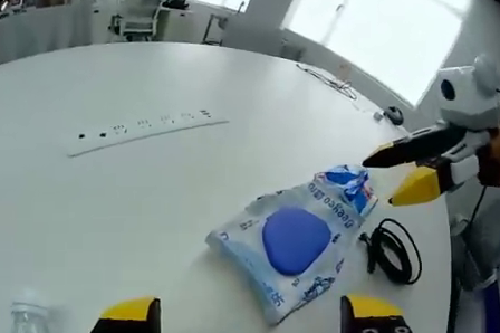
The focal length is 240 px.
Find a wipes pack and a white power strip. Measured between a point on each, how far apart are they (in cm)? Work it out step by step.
Wipes pack: at (290, 238), depth ~ 26.6 cm
White power strip: at (84, 142), depth ~ 26.0 cm
Difference in the image plane ~ 30.4 cm
Depth difference = 26.6 - 26.0 = 0.6 cm
Distance = sqrt(difference in the image plane**2 + depth difference**2) = sqrt(30.4**2 + 0.6**2) = 30.4 cm
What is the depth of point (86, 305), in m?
0.144
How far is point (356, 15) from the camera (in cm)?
169.6
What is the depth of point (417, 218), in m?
0.473
